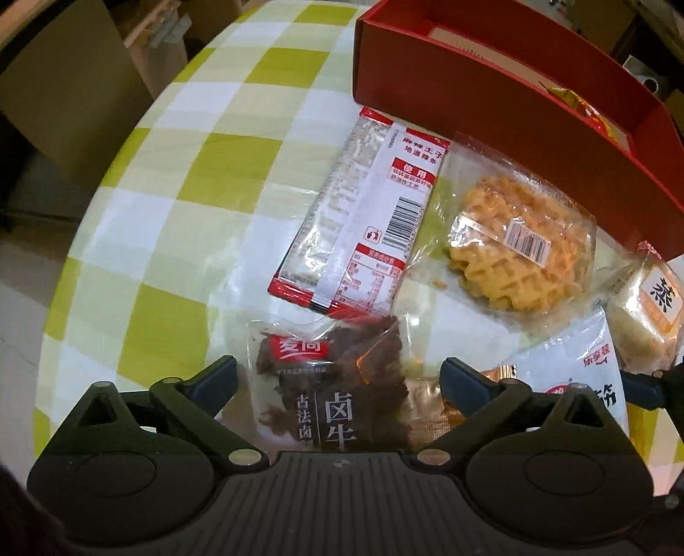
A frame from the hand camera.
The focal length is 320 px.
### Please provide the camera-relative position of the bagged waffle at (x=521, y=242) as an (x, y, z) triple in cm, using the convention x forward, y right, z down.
(14.6, 9.4, -2.5)

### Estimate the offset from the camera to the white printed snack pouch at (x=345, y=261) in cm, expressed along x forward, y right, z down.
(15.8, 0.2, -1.4)

